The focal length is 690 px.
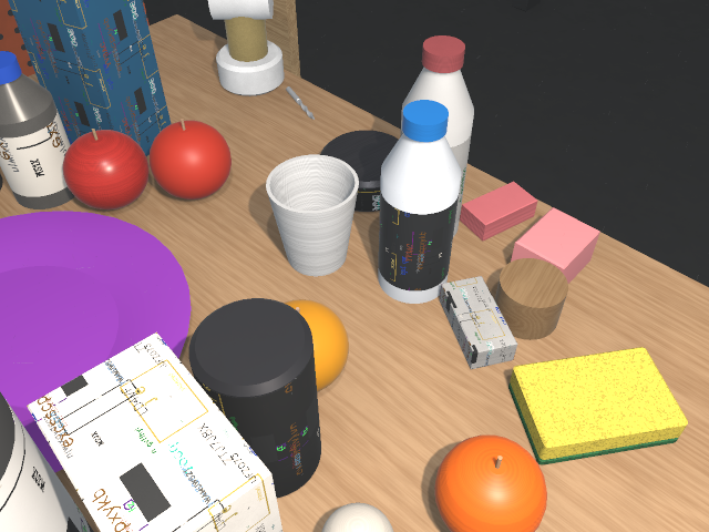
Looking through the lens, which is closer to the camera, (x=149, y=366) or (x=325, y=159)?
(x=149, y=366)

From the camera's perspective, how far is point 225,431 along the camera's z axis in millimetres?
278

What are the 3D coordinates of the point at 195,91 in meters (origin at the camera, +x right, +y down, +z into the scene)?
(-0.176, -0.193, 0.760)

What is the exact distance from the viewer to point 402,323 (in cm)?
52.9

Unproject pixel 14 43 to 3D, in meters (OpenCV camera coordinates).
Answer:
(-0.419, -0.274, 0.852)

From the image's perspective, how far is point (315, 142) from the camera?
0.693m

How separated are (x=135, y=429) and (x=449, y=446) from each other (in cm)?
23.9

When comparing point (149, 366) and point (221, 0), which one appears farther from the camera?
point (221, 0)

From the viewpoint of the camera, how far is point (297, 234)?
0.523 m

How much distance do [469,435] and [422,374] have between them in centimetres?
5.7

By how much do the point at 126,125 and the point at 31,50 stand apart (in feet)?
0.322

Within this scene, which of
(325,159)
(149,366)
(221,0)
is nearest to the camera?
(149,366)

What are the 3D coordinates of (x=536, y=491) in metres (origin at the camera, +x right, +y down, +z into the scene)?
(0.101, 0.125, 0.379)

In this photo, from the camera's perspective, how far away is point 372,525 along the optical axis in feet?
1.236

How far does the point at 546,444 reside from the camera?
1.406ft

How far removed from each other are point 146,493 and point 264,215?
380 millimetres

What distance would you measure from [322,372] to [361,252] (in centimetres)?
15.8

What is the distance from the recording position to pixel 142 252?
0.567m

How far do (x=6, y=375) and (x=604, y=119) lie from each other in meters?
1.966

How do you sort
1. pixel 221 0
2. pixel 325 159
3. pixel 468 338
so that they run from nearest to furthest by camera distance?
pixel 468 338 → pixel 325 159 → pixel 221 0

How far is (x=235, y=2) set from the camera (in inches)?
26.86

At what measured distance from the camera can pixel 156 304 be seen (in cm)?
52.9
